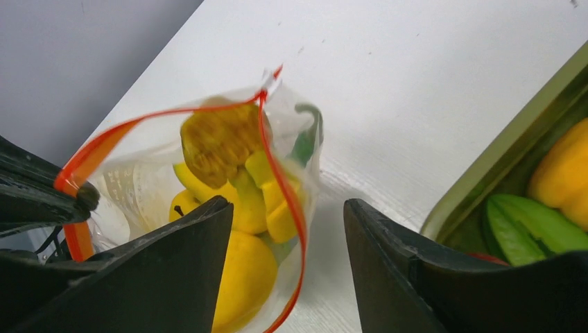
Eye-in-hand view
Point column 511, row 261 is at a depth of 23 cm.
Of the two, point column 577, row 139 and point column 87, row 112, the one nearest the camera is point column 577, row 139.
Relative to the camera, point column 241, row 279 sits at a depth of 19 cm.
The 3D distance between point column 511, row 261 and point column 577, row 142 comes to 10 cm.
